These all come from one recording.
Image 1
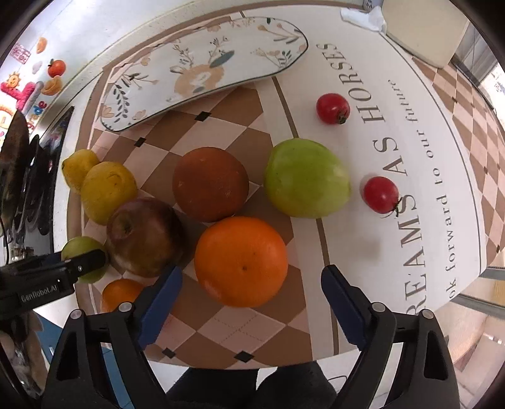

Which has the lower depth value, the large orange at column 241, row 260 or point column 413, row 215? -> The large orange at column 241, row 260 is the nearer one.
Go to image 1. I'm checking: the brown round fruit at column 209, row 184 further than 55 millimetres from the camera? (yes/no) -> yes
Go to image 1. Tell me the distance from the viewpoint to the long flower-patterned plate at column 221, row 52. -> Somewhere near 184 millimetres.
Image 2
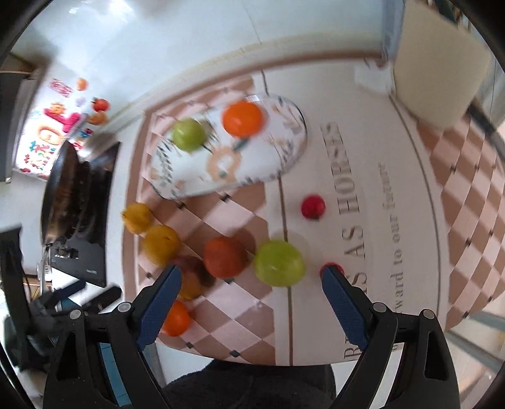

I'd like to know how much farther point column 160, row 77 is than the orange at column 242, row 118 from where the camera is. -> My estimate is 91 millimetres.
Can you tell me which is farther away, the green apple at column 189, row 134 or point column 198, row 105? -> point column 198, row 105
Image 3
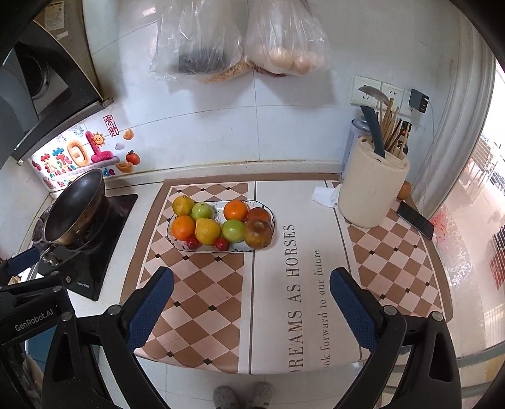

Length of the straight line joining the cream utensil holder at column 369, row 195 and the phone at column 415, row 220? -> Around 256 millimetres, point to point.
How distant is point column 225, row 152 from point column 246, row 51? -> It comes to 326 millimetres.
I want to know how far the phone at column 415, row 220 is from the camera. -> About 452 millimetres from the camera.
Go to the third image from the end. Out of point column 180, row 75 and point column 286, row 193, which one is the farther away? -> Farther: point column 180, row 75
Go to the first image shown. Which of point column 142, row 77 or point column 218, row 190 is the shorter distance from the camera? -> Point column 218, row 190 is the nearer one.
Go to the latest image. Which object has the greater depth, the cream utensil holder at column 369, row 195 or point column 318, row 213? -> Point column 318, row 213 is the farther one.
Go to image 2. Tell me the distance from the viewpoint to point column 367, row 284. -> The camera is 203 millimetres from point column 367, row 284.
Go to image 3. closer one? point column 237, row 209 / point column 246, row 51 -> Point column 246, row 51 is closer.
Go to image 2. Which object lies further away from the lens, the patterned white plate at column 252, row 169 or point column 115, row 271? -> That's point column 115, row 271.
